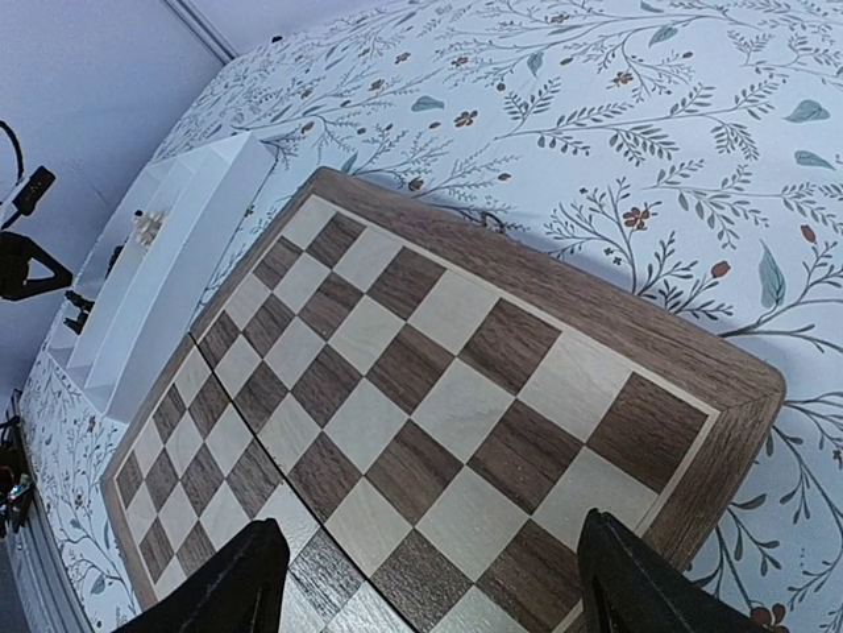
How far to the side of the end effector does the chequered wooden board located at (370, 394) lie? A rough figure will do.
2 centimeters to the left, approximately.
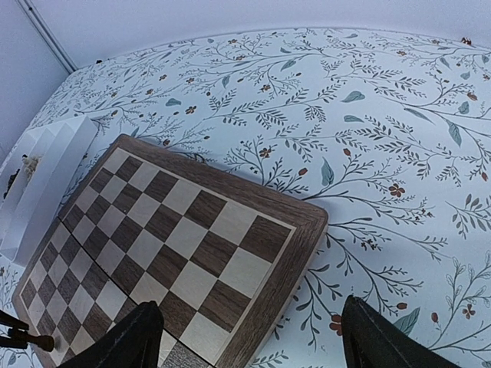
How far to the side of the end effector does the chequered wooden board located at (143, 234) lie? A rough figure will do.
10 centimeters to the left, approximately.
